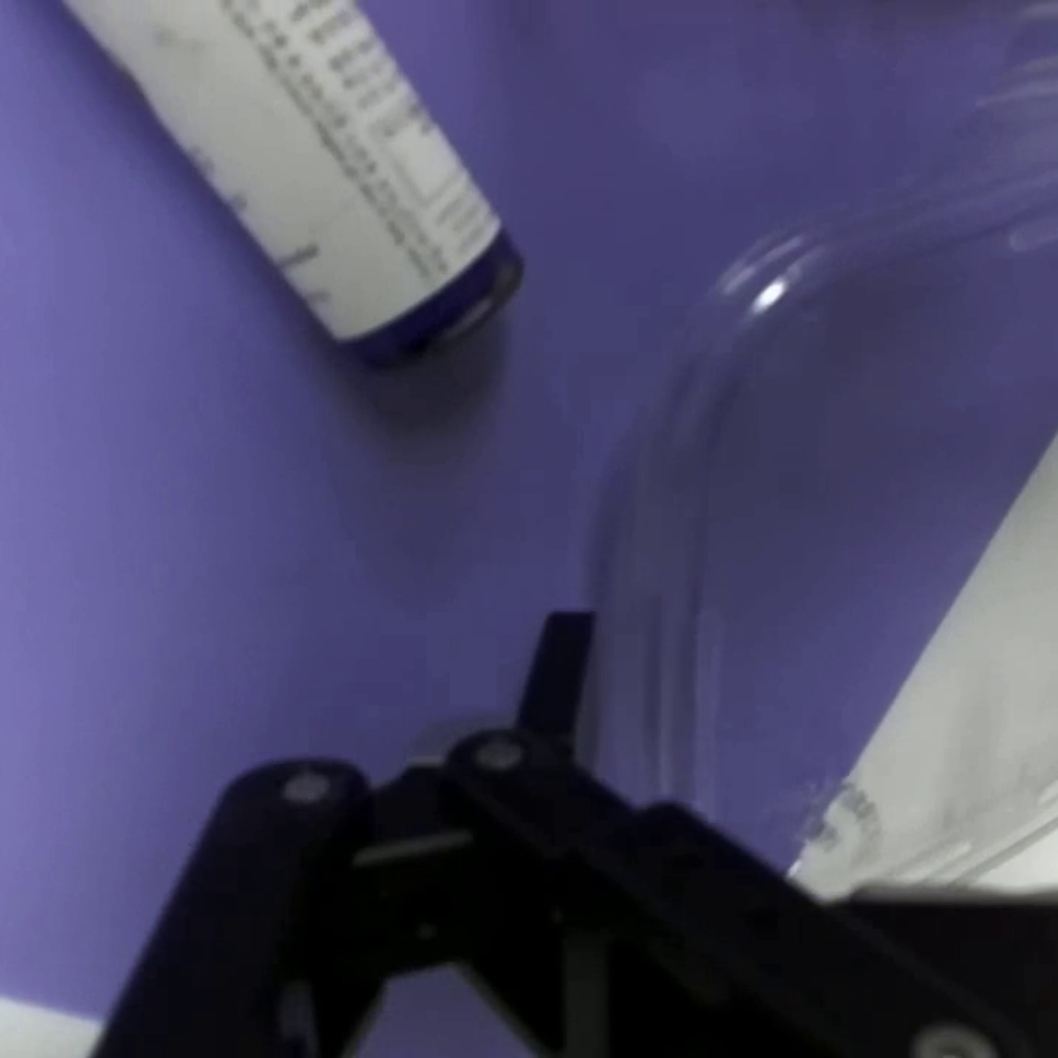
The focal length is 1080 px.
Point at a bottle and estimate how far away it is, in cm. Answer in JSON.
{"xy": [269, 78], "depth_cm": 10.6}
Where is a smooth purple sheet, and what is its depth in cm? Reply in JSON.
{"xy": [152, 556], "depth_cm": 13.3}
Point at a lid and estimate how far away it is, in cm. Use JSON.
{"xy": [988, 450], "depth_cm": 20.7}
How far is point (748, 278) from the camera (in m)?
0.170
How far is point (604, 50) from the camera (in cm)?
14.9
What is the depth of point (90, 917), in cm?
14.0
